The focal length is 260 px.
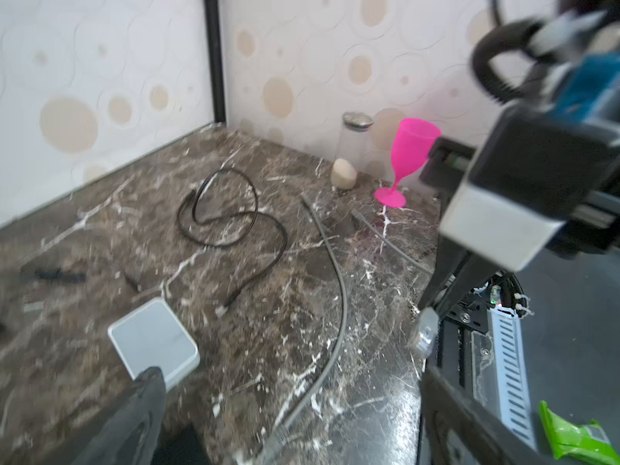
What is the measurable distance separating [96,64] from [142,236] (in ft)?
1.193

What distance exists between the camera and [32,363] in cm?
29.0

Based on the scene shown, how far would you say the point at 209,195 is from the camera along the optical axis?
1.821 ft

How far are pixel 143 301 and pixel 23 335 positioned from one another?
139 millimetres

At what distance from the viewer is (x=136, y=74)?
58.8 centimetres

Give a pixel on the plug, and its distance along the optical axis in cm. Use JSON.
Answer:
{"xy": [424, 332], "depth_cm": 16.8}

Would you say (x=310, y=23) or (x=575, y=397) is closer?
(x=575, y=397)

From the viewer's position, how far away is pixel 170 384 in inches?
11.52

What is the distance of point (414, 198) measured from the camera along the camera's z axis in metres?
0.656

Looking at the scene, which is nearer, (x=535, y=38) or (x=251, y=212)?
(x=535, y=38)

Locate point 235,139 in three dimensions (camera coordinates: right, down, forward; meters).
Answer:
(-0.219, -0.255, 0.747)

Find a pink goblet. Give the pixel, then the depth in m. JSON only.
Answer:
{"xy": [407, 157], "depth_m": 0.551}

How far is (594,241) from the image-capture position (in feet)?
0.490

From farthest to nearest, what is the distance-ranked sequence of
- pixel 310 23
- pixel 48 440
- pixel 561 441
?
pixel 310 23, pixel 561 441, pixel 48 440

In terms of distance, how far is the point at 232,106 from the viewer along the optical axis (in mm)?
849

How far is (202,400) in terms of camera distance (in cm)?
29.5

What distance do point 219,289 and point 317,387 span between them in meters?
0.194

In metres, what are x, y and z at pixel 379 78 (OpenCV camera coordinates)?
(0.169, -0.352, 0.649)

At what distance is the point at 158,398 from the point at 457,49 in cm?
73.2
